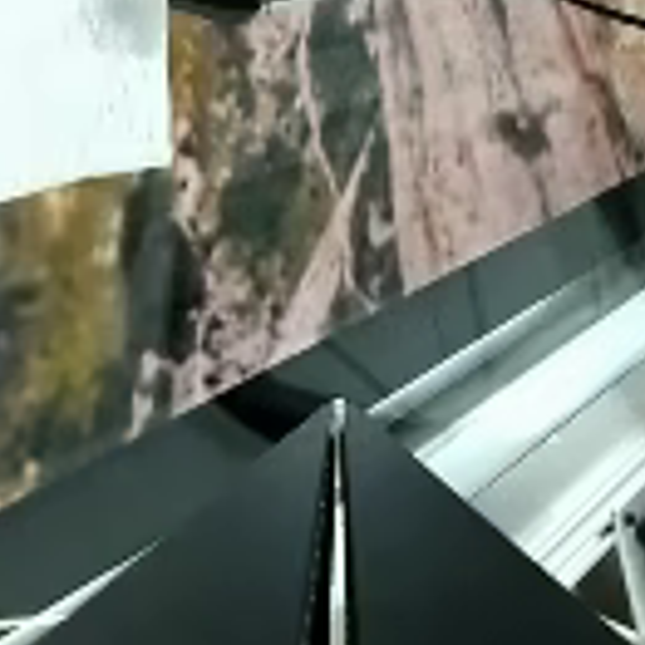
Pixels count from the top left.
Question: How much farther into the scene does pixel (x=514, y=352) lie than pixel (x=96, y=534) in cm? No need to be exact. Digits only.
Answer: 21

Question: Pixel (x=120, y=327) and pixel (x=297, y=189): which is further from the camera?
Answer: pixel (x=297, y=189)

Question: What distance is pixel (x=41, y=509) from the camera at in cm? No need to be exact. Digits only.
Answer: 43

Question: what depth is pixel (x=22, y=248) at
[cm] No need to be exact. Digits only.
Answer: 42

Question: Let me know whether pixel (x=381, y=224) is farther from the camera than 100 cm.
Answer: nope

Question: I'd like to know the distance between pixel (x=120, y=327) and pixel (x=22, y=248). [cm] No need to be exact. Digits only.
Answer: 5

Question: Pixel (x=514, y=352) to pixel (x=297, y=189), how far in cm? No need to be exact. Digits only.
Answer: 19

